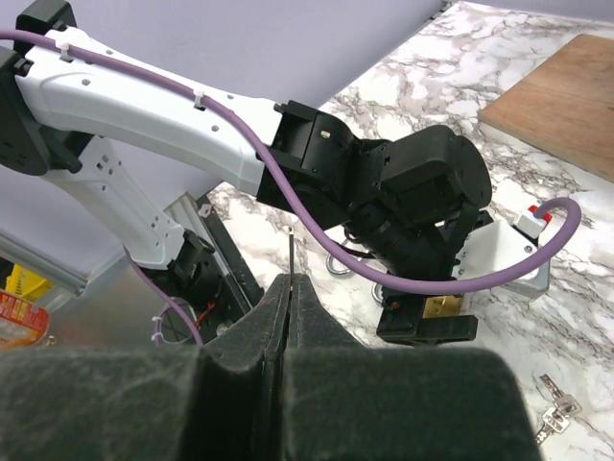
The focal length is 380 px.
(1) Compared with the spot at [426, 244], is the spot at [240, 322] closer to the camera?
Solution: yep
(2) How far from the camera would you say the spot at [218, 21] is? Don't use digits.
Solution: sixty-seven centimetres
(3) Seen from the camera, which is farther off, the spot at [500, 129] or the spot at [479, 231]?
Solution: the spot at [500, 129]
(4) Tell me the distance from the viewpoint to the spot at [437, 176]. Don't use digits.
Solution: twenty-six centimetres
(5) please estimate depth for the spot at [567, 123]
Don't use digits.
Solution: fifty-two centimetres
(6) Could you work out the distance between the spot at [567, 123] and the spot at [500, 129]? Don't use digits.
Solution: nine centimetres
